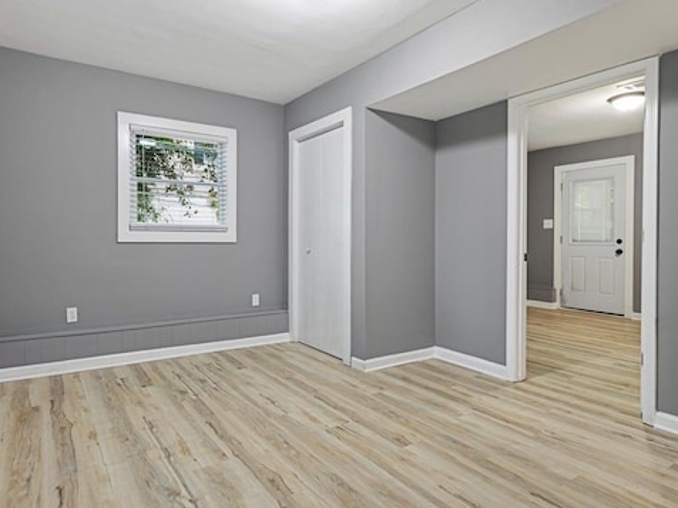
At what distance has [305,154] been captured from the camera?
445 cm

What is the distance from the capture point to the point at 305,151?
4.46 meters

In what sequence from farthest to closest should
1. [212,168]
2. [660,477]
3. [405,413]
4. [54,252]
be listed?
[212,168], [54,252], [405,413], [660,477]

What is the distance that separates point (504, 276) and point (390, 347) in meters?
1.09

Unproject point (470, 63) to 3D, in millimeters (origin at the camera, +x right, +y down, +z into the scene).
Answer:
(797, -1169, 2749)

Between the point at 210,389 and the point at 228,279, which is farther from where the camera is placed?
the point at 228,279

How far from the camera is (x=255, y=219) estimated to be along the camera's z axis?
4.62 meters

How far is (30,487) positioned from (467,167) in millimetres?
3594

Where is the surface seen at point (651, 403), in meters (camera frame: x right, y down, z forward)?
(1.78, 0.85, 2.70)

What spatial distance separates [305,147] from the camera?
4.46 m

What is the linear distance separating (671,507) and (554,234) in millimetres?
5827

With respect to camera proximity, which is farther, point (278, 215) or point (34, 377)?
point (278, 215)

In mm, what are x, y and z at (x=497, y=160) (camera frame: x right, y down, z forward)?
(1251, -751, 3613)

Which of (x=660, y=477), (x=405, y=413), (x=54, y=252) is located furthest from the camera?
(x=54, y=252)

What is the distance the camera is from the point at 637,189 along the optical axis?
20.8 ft

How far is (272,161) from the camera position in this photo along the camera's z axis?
470 centimetres

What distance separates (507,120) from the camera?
3.50m

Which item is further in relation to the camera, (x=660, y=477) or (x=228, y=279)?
(x=228, y=279)

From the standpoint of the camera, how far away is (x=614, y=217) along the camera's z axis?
6.55m

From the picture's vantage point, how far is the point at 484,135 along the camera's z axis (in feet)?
12.2

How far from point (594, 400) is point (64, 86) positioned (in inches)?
183

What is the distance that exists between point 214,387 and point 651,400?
9.01 feet

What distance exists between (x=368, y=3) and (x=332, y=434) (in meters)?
2.56
